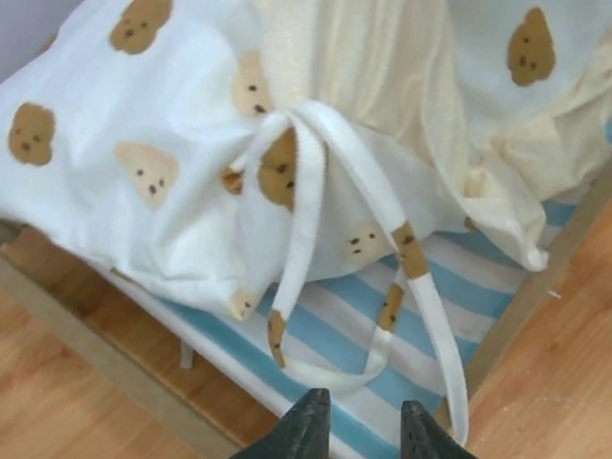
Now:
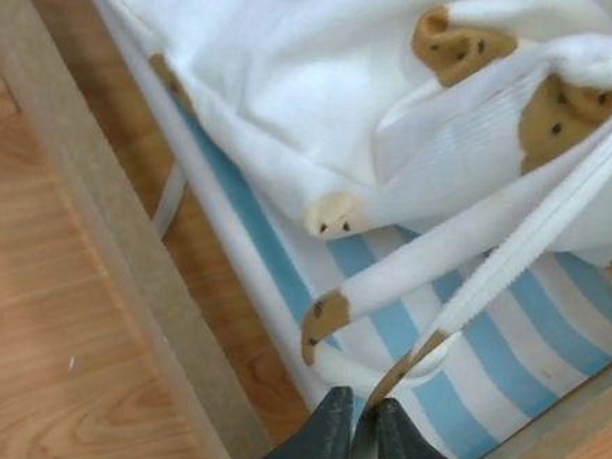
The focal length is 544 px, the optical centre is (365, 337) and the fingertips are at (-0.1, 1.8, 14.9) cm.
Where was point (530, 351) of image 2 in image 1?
[450, 320]
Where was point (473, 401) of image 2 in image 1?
[418, 376]
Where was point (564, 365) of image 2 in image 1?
[477, 317]
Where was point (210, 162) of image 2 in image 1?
[173, 311]
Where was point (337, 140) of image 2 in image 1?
[220, 261]
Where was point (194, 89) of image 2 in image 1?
[138, 276]
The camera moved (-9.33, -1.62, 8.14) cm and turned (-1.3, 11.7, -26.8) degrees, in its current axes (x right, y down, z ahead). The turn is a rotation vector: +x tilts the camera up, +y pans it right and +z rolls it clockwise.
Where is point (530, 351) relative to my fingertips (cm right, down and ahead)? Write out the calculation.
Match in image 1: (450, 320)
Lens distortion: small
Without the rotation = (450, 320) rotated by (1.3, -11.7, 26.8) degrees = (344, 323)
Shift in x = 344 - 530 = -186 px
Pixels from centre = 344 - 365 = -21 px
Depth = (focal length × move right - pixels from centre × move ahead) / shift = (544 × (-9.33) - (-21) × 8.14) / (-186) = (-5075.52 - (-170.94)) / (-186) = -4904.58 / (-186) = 26.4 cm
Right of the camera = (x - centre x) × depth / focal length = (530 - 365) × 26.4 / 544 = 8.0 cm
Down from the camera = (y - centre y) × depth / focal length = (351 - 337) × 26.4 / 544 = 0.7 cm
From the fingertips = (right, down, depth) - fingertips = (8.0, 0.7, 26.4) - (-0.1, 1.8, 14.9) = (8.1, -1.1, 11.5) cm
Would closing now pinch that exact spot? no
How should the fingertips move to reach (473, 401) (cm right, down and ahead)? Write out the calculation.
Match in image 1: (418, 376)
Lens distortion: small
Without the rotation = (418, 376) rotated by (1.3, -11.7, 26.8) degrees = (290, 358)
Shift in x = 290 - 473 = -183 px
Pixels from centre = 290 - 365 = -75 px
Depth = (focal length × move right - pixels from centre × move ahead) / shift = (544 × (-9.33) - (-75) × 8.14) / (-183) = (-5075.52 - (-610.5)) / (-183) = -4465.02 / (-183) = 24.4 cm
Right of the camera = (x - centre x) × depth / focal length = (473 - 365) × 24.4 / 544 = 4.8 cm
Down from the camera = (y - centre y) × depth / focal length = (401 - 337) × 24.4 / 544 = 2.9 cm
From the fingertips = (right, down, depth) - fingertips = (4.8, 2.9, 24.4) - (-0.1, 1.8, 14.9) = (4.9, 1.1, 9.5) cm
Would closing now pinch that exact spot? no
